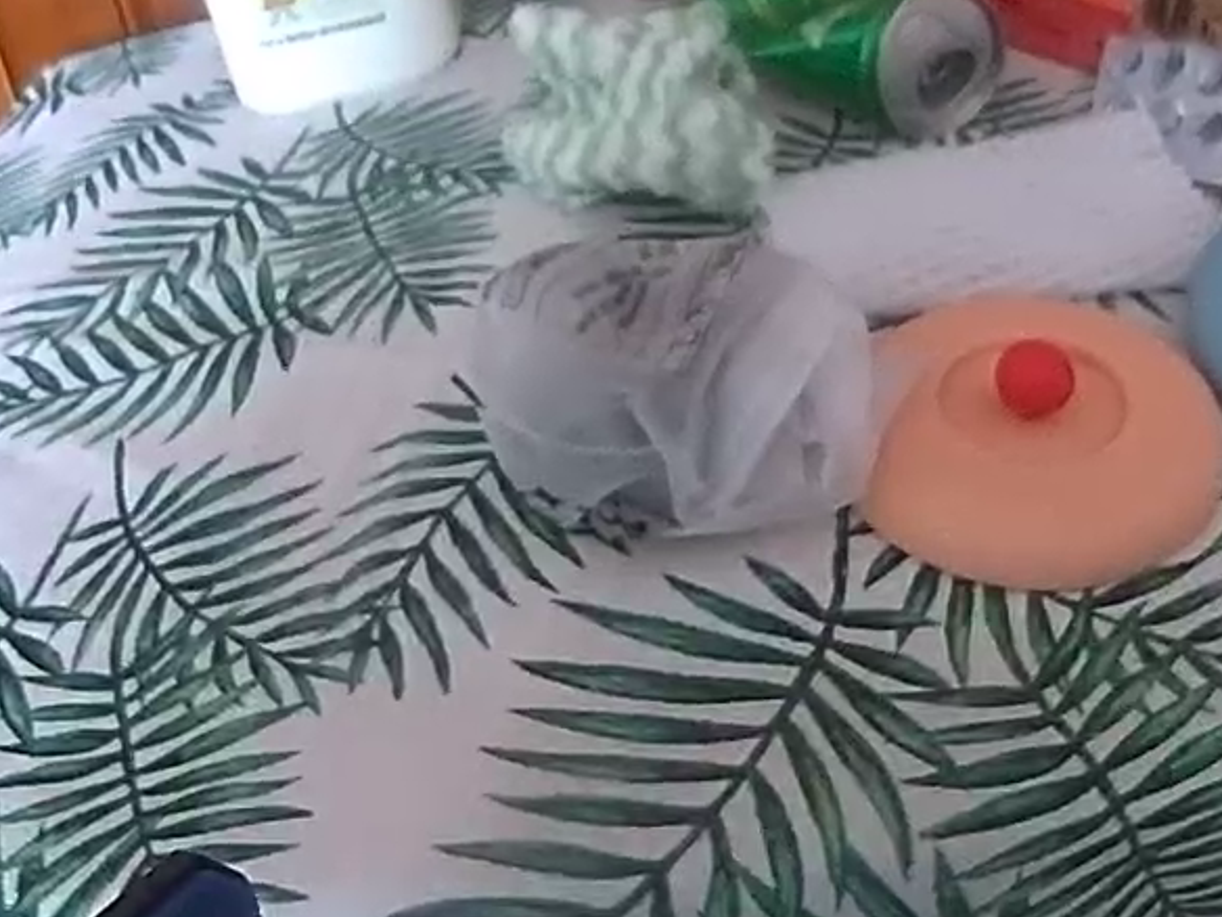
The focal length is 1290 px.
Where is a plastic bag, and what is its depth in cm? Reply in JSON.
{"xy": [679, 386], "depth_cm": 26.8}
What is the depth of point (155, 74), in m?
0.543
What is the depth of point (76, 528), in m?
0.318
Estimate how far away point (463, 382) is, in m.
0.344
